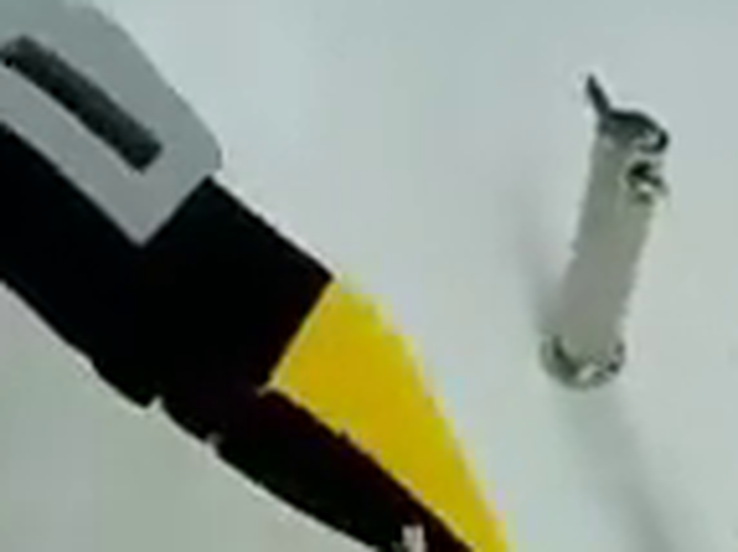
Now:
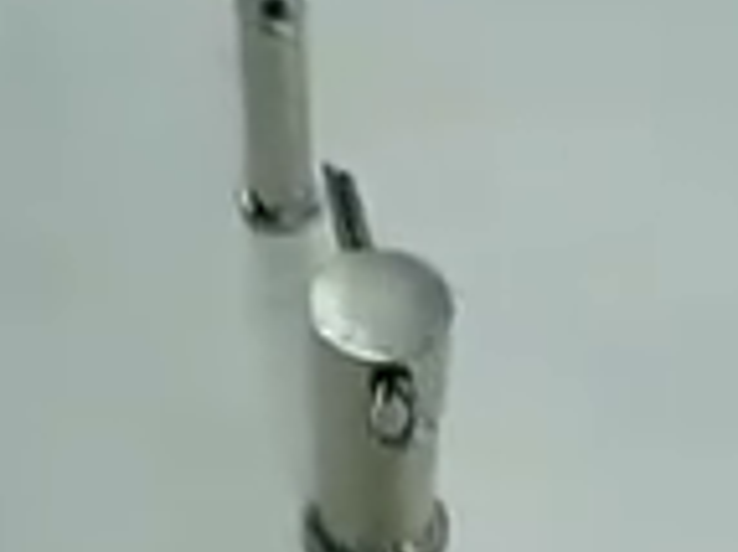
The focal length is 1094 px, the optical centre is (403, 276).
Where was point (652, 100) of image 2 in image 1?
out of view
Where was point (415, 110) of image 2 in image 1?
[677, 260]
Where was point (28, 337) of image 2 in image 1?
hidden
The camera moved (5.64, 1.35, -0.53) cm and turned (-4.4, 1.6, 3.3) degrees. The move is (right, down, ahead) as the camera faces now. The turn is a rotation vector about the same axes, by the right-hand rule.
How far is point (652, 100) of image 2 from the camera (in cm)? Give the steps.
Same point in image 1: out of view, so can't triangulate
Estimated depth ≈ 27.9 cm
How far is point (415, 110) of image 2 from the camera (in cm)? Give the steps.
Same point in image 1: (677, 260)
Lens distortion: small
With the camera's turn undone = (677, 260) rotated by (4.4, -1.6, -3.3) degrees = (642, 161)
Parallax in x = 642 − 415 = 227 px
Pixels from centre = 642 − 403 = 239 px
Depth = (focal length × move right − pixels from centre × move ahead) / parallax = (1094 × 5.64 − 239 × (-0.53)) / 227 = (6170.16 − (-126.67)) / 227 = 6296.83 / 227 = 27.7 cm
